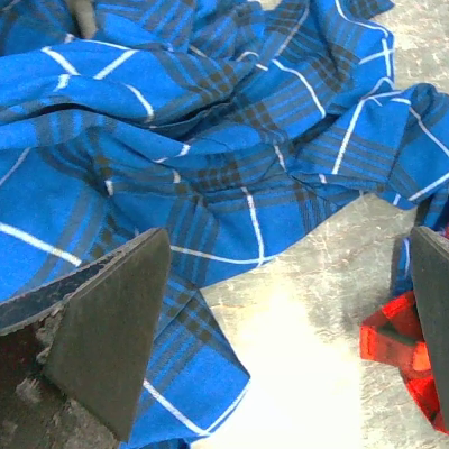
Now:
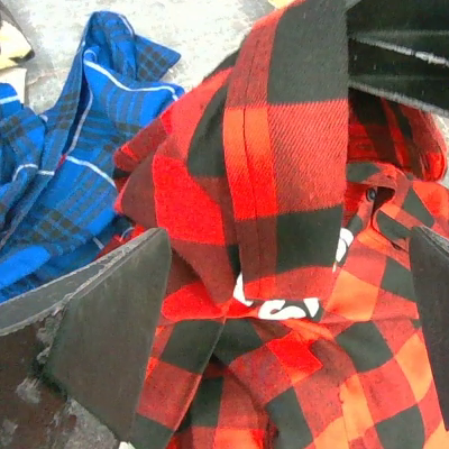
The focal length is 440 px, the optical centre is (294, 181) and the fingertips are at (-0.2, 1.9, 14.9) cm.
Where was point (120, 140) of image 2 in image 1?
[327, 62]
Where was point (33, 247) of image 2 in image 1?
[244, 127]
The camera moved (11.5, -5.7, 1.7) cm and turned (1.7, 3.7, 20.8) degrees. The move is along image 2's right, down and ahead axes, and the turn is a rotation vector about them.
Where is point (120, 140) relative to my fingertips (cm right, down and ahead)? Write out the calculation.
In image 1: (327, 62)
Lens distortion: small
Corrected for the turn = (327, 62) rotated by (-1.7, -3.7, -20.8) degrees = (257, 77)
Shift in x = 257 - 120 = 137 px
Pixels from centre = 257 - 294 = -37 px
Depth = (focal length · move right - pixels from centre · move ahead) / shift = (440 · 11.5 - (-37) · 1.7) / 137 = (5060 - (-62.9)) / 137 = 5122.9 / 137 = 37.4 cm
Right of the camera = (x - centre x) · depth / focal length = (120 - 294) · 37.4 / 440 = -14.8 cm
Down from the camera = (y - centre y) · depth / focal length = (140 - 181) · 37.4 / 440 = -3.5 cm
From the fingertips = (right, down, depth) - fingertips = (-14.8, -3.5, 37.4) - (-0.2, 1.9, 14.9) = (-14.6, -5.4, 22.5) cm
Is that point where the fingertips would close? no
